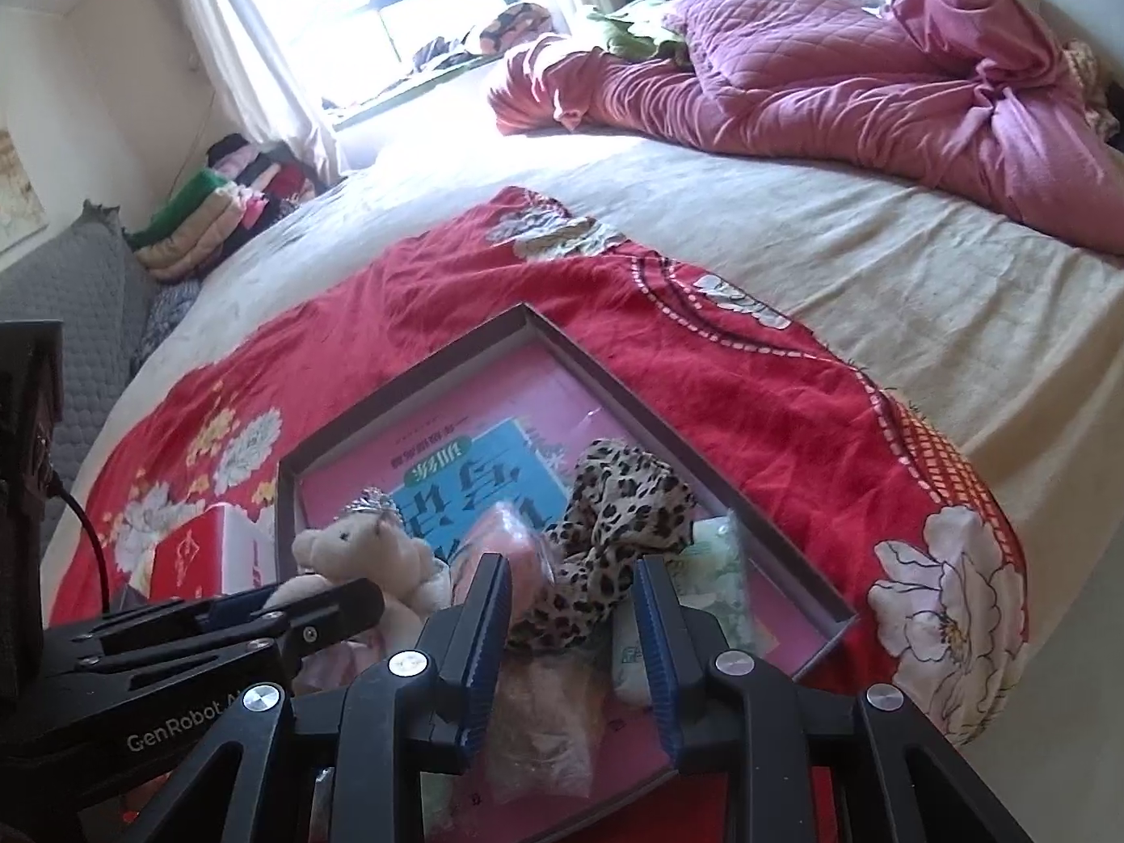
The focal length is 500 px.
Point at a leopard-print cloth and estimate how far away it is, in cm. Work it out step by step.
Pixel: (629, 507)
Edge pixels: (569, 646), (655, 457)
Apparent size = sqrt((655 - 569)^2 + (646 - 457)^2) = 208 px
Physical size ≈ 7.9 cm
Distance from the camera = focal length * physical size / apparent size = 500 * 7.9 / 208 = 19.0 cm
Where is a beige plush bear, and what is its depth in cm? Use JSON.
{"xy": [364, 544], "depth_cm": 17.7}
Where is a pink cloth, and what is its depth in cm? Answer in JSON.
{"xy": [804, 99], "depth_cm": 44.1}
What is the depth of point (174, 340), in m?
0.94
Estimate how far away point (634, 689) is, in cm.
16.4
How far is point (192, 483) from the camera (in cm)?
43.5
